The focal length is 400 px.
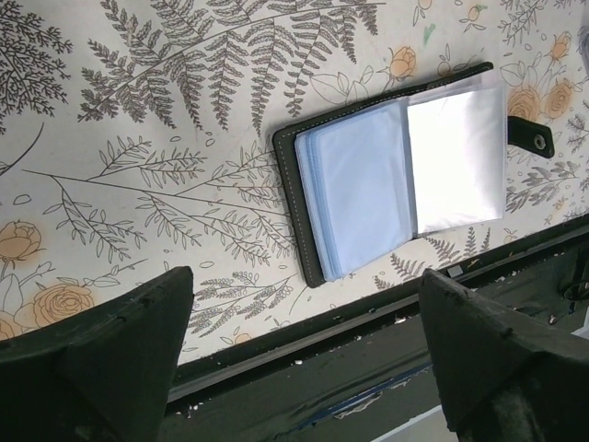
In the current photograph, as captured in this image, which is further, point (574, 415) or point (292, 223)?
point (292, 223)

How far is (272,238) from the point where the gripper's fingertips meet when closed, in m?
0.09

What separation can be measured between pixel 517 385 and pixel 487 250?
0.28 metres

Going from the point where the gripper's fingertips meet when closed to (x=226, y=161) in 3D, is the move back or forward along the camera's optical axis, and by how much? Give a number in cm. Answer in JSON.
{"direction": "forward", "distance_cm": 6.0}

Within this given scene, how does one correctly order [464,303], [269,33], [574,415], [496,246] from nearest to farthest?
[574,415], [464,303], [269,33], [496,246]

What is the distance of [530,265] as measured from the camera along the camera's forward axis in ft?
1.17

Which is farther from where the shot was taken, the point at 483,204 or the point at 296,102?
the point at 483,204

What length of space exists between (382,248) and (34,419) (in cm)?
21.7

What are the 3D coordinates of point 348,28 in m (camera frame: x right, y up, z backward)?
(0.029, 0.102, -0.209)

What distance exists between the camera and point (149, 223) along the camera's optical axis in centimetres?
20.4

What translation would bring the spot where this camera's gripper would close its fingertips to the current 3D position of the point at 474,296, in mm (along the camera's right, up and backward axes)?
(47, -1, 40)

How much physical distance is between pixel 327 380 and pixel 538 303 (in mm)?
237

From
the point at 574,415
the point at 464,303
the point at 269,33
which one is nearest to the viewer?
the point at 574,415

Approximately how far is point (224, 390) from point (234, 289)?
0.251ft

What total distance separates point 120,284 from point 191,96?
0.10 meters

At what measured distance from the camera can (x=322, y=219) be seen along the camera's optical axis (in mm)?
229

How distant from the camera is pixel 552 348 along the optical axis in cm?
7.2

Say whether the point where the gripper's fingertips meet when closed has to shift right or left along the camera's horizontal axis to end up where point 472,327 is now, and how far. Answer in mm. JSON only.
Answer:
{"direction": "right", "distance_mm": 42}

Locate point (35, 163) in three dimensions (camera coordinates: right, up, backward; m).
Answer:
(-0.112, 0.025, -0.175)

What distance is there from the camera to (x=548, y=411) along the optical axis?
0.07 m

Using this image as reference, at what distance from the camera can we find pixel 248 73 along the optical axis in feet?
0.65

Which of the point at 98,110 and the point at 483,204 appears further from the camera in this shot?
the point at 483,204

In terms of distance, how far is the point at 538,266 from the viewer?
36.1 cm

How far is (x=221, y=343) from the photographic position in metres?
0.25

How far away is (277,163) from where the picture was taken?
21.2cm

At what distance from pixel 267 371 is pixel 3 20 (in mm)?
235

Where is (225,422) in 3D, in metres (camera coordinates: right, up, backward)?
(-0.047, -0.138, -0.270)
